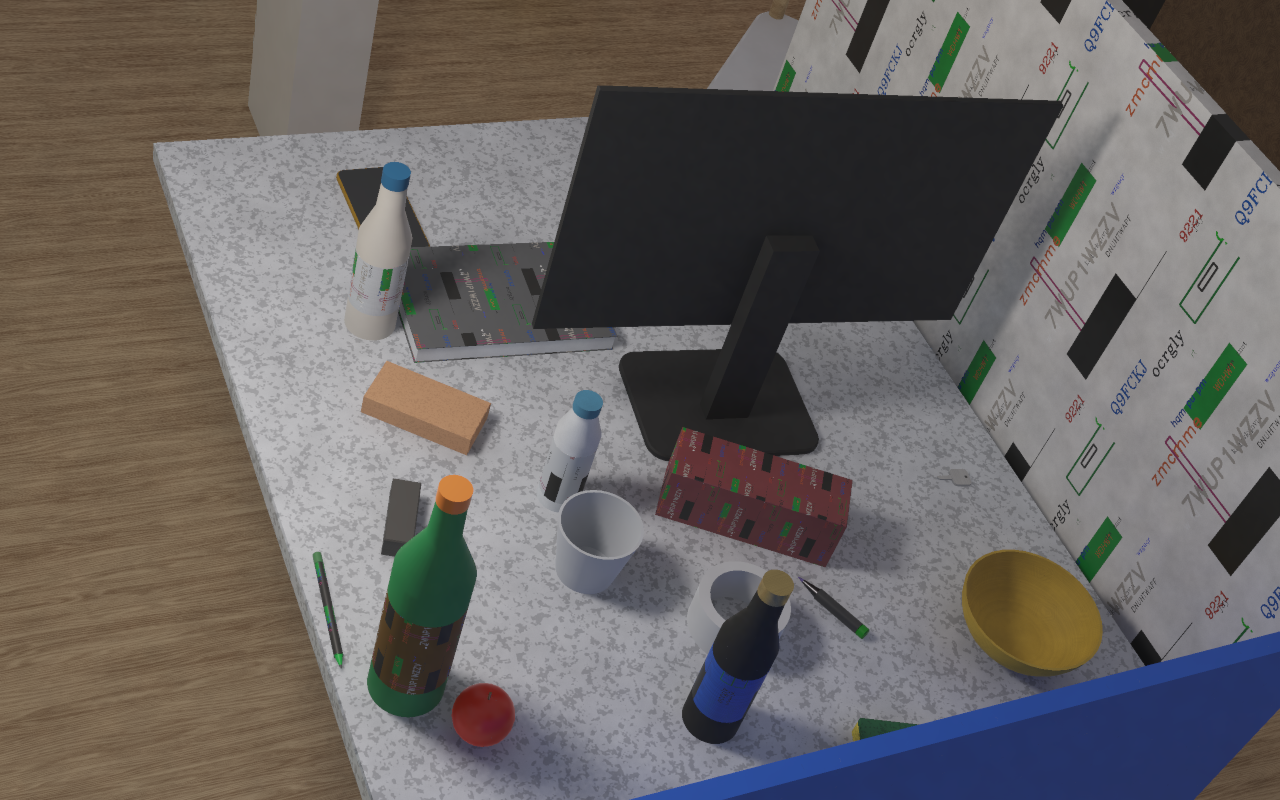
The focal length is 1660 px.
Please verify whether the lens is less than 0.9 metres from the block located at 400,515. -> no
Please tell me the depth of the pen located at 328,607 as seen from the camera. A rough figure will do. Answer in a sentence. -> The depth of the pen located at 328,607 is 1.6 metres.
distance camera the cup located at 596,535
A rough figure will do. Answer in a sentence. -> The z-distance from the camera to the cup located at 596,535 is 1.8 metres.
